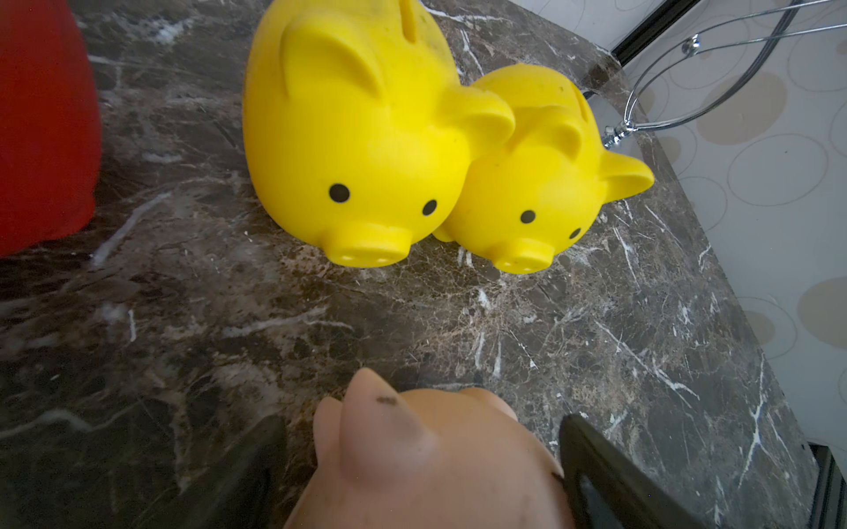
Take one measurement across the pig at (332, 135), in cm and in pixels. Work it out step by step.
True span ≈ 9.7 cm
Opposite edges: (261, 202), (442, 34)
Span in pixels = √((442 − 261)² + (202 − 34)²) = 247 px
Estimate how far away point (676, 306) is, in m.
0.368
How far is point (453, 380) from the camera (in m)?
0.186
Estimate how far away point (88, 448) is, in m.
0.107
